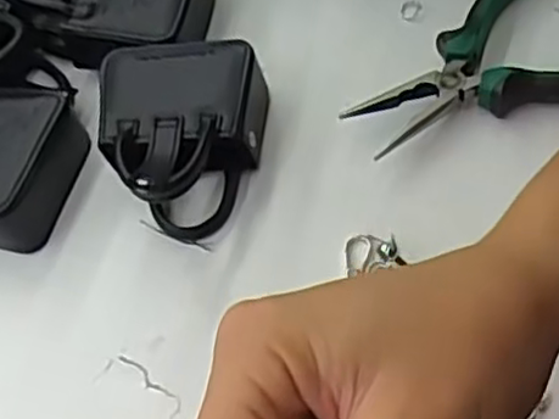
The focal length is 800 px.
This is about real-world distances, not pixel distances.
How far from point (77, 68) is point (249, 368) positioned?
322 mm

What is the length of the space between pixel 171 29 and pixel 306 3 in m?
0.09

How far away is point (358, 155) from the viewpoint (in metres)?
0.41

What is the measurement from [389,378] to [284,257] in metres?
0.21

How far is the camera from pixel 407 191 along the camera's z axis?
39.3 cm

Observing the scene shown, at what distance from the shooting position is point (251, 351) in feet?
0.62

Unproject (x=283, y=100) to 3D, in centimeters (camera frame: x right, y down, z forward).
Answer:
(0.5, -5.8, 44.7)

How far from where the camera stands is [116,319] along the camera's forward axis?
0.39 metres

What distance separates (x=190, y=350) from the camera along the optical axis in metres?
0.37

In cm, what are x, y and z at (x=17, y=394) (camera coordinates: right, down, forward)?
(-11.2, 8.2, 37.5)

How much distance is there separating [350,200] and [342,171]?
0.061 feet

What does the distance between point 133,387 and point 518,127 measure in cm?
22.6

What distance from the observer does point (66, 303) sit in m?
0.40

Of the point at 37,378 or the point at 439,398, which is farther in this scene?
the point at 37,378

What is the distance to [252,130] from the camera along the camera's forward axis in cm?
40.9

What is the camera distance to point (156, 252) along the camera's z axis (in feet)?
1.33

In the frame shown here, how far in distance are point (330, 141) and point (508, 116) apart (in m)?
0.09

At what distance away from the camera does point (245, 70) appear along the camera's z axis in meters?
0.42

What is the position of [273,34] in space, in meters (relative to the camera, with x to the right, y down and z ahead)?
(0.000, -0.096, 0.465)
